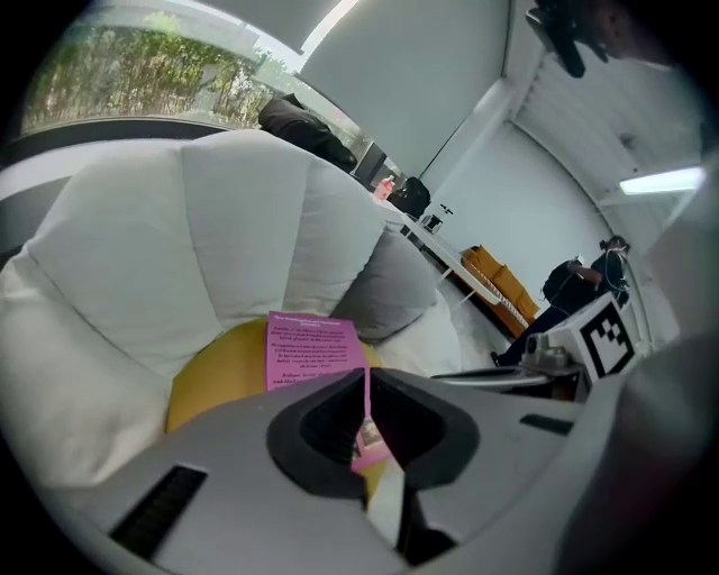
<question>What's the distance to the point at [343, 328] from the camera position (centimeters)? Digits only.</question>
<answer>31.2</answer>
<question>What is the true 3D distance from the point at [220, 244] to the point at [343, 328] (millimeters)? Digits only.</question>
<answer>253</answer>
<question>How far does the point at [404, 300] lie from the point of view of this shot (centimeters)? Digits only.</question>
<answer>41.0</answer>
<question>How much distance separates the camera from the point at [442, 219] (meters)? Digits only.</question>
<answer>2.501</answer>
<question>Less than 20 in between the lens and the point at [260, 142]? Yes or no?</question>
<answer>yes</answer>
